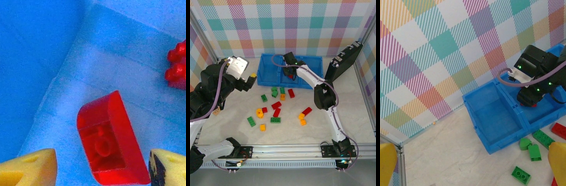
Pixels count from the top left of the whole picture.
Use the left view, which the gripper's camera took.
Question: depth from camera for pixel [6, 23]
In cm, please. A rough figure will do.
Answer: 7 centimetres

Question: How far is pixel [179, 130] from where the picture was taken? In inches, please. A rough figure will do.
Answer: 6 inches

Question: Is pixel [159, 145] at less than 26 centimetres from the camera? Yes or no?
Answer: Yes

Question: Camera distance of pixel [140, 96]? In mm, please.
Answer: 163 millimetres

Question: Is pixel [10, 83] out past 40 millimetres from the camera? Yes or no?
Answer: Yes

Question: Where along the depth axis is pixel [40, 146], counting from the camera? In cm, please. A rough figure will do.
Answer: 16 centimetres

